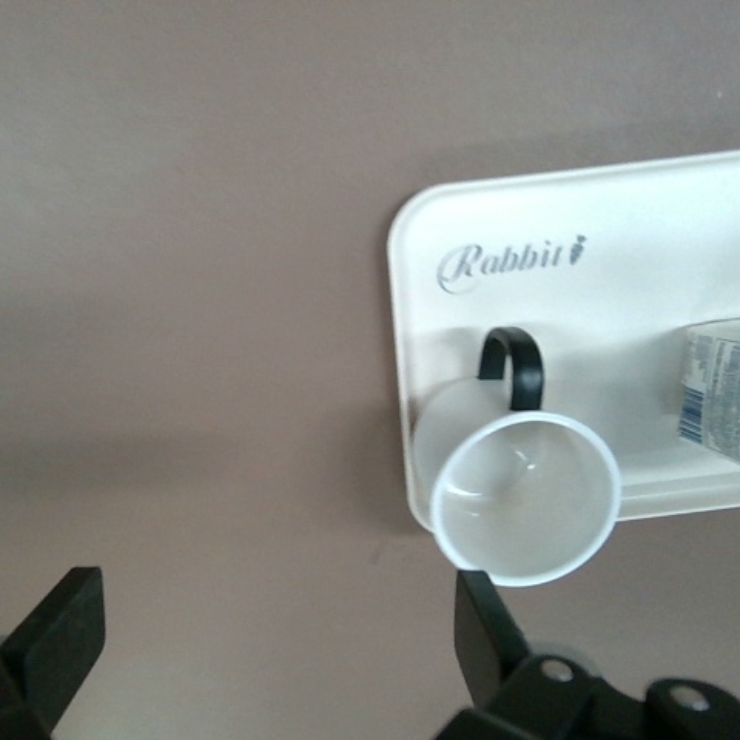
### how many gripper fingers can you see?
there are two black gripper fingers in view.

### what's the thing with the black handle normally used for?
drinking coffee, tea or other drinks

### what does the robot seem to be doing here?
it looks like it's either picking up or putting down a mug at the edge of a white tray.

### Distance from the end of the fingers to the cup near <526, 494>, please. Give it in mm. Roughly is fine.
254mm.

